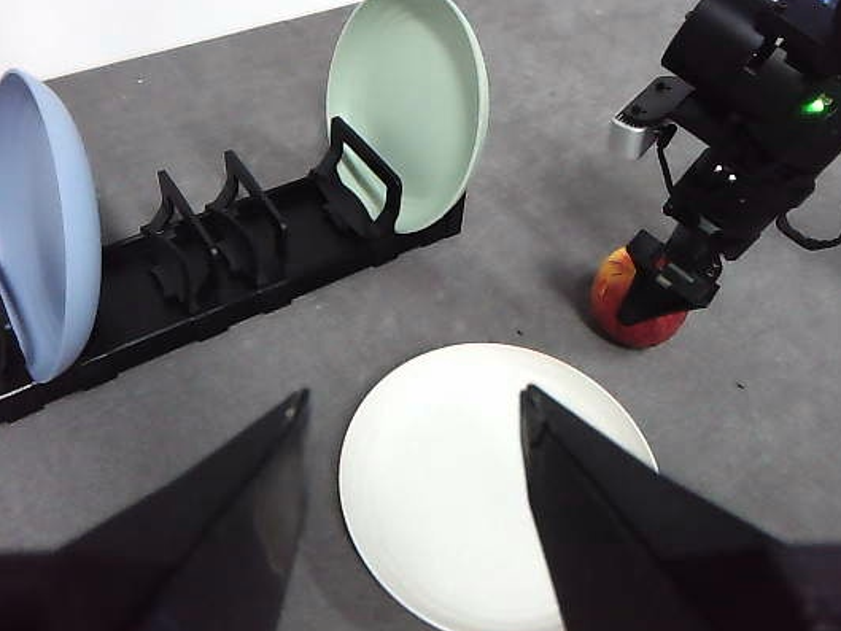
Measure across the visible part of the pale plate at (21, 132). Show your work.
True size ≈ 18.1 cm
Edge pixels: (24, 72), (61, 370)
Apparent size = sqrt((61 - 24)^2 + (370 - 72)^2) = 300 px
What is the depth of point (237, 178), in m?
0.574
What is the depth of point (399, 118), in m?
0.617
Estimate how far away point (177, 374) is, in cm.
52.1
